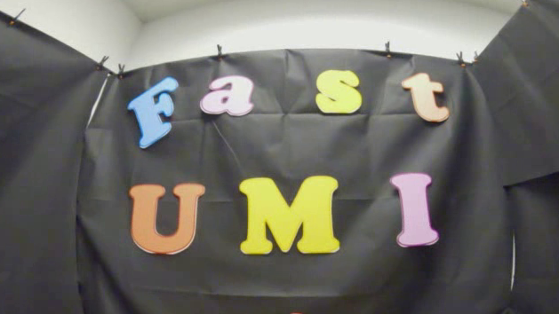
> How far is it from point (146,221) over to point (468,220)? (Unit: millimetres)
approximately 1262 mm
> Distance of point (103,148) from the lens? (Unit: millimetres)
approximately 1118 mm
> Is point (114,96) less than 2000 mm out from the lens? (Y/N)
Y
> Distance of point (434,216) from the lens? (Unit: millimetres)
approximately 932 mm
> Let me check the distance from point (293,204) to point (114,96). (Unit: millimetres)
approximately 1111 mm
